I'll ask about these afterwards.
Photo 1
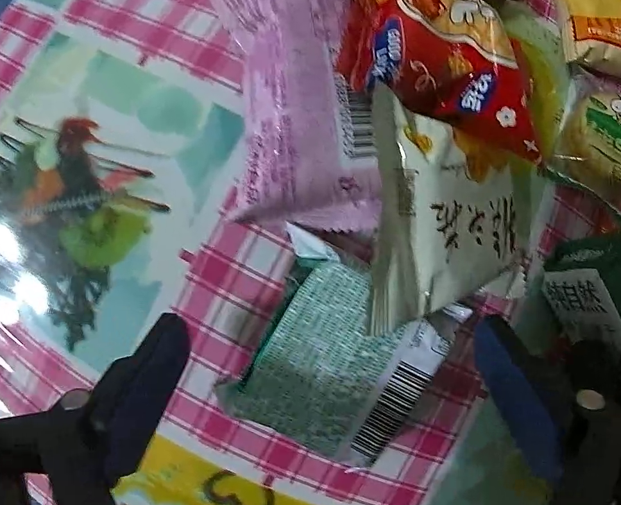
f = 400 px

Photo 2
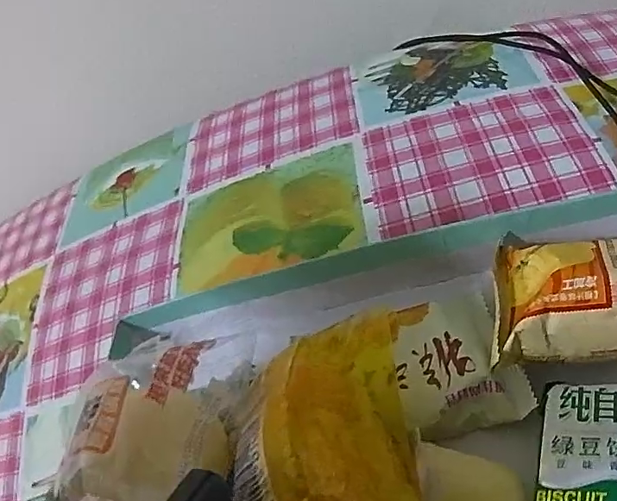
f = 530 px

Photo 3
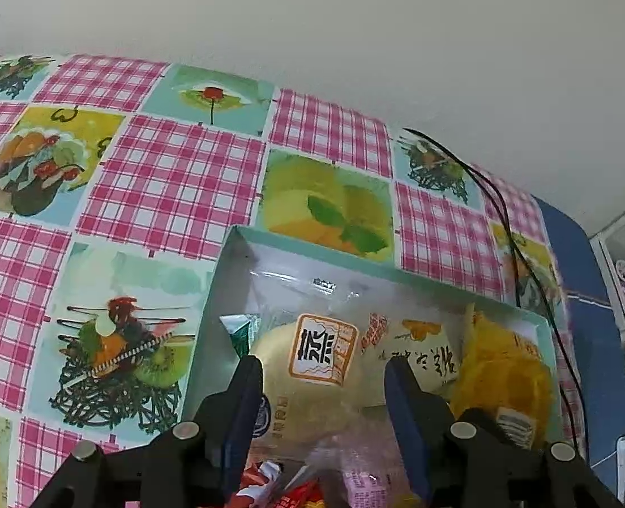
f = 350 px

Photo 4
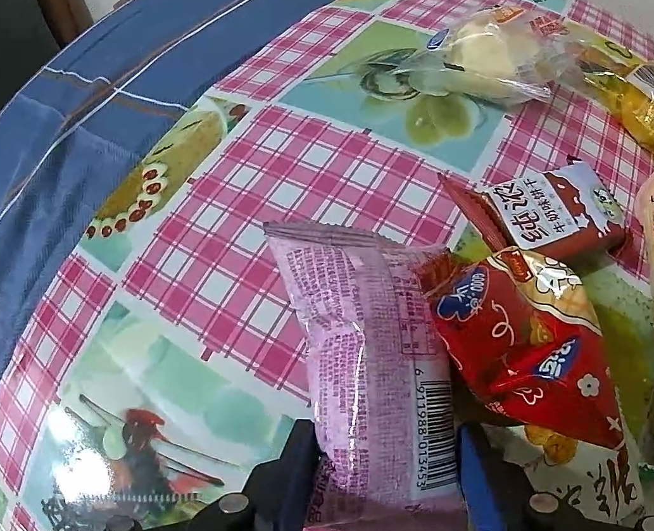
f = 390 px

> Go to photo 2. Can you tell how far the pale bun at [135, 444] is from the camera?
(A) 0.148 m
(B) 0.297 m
A
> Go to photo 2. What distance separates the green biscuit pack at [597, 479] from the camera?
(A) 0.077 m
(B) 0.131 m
B
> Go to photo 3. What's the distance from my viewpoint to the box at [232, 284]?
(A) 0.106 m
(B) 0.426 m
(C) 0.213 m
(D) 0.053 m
C
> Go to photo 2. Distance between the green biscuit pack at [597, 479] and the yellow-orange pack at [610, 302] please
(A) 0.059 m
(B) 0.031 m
A
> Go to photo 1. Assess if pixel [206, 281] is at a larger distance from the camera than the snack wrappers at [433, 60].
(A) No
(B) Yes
B
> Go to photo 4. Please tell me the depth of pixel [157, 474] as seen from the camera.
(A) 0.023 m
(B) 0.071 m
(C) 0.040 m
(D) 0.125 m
D
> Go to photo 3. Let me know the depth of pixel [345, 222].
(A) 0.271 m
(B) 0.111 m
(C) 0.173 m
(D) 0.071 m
A
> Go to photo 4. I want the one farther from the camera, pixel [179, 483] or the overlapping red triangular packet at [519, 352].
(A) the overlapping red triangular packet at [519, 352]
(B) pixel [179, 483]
B
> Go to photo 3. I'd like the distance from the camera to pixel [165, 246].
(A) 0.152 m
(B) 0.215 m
B
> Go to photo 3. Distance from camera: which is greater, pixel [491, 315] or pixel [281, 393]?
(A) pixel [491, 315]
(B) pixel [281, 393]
A
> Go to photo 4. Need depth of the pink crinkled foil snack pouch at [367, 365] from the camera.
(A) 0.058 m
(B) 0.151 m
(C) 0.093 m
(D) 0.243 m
C
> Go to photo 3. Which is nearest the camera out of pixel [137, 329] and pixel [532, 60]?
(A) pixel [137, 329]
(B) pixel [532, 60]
A
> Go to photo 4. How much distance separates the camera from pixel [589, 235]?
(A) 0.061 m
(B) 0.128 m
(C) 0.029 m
B
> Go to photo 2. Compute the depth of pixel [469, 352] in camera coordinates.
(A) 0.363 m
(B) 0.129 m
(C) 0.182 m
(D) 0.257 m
C
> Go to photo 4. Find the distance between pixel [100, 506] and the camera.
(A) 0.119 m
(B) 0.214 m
A
